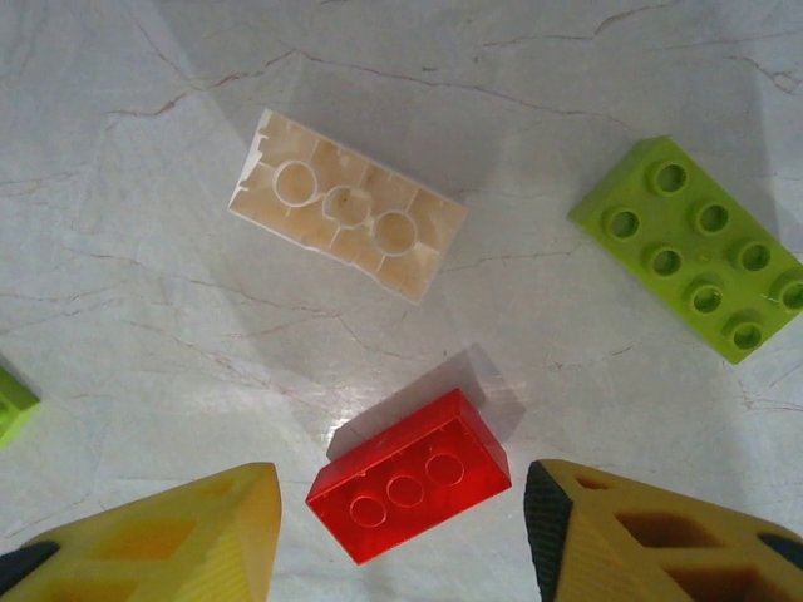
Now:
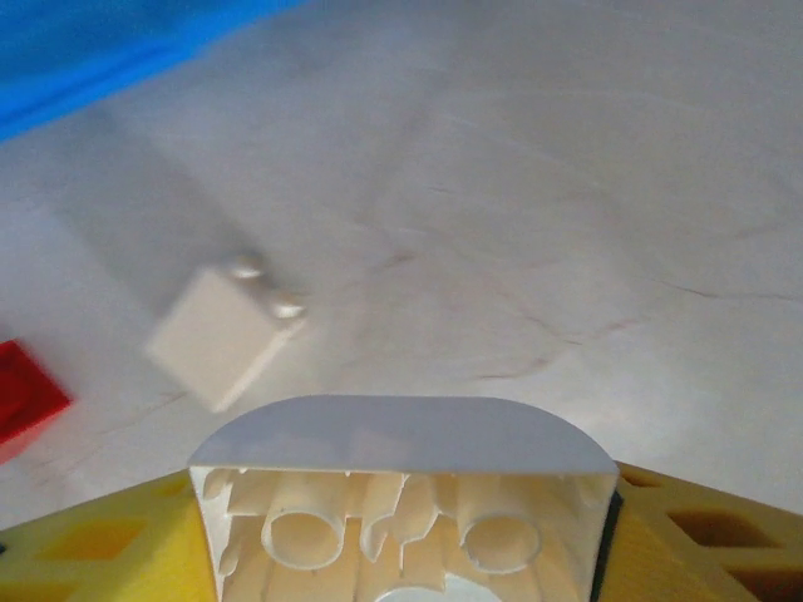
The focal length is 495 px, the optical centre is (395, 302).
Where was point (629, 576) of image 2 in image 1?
on the gripper
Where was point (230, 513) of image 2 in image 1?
moved
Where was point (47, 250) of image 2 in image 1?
out of view
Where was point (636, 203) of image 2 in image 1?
out of view
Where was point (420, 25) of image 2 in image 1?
out of view
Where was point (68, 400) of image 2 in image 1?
out of view
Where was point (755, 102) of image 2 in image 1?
out of view
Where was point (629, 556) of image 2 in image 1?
on the gripper
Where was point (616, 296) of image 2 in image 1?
[235, 45]
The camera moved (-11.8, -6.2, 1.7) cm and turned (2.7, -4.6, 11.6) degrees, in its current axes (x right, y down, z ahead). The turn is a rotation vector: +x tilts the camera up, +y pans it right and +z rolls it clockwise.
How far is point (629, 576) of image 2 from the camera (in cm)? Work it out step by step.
Match in image 1: it moves with the camera, so can't triangulate
Depth by eye ≈ 7.4 cm
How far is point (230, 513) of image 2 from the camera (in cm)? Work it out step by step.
Match in image 1: it moved, so can't triangulate
Depth by eye ≈ 8.0 cm
